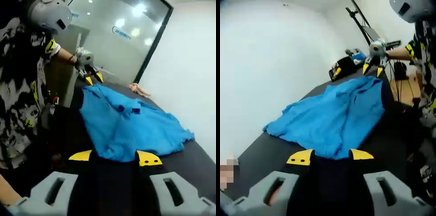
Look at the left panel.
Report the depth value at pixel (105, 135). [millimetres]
166
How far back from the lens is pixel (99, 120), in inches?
7.8
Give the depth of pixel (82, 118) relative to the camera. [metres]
0.182
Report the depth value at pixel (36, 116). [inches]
10.2
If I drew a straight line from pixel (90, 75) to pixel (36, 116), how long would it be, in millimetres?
298
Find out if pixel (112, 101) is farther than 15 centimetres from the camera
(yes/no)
yes
